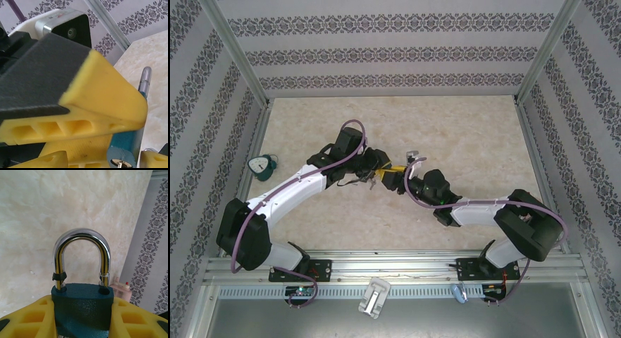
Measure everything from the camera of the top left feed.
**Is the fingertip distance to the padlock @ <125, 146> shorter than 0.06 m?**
yes

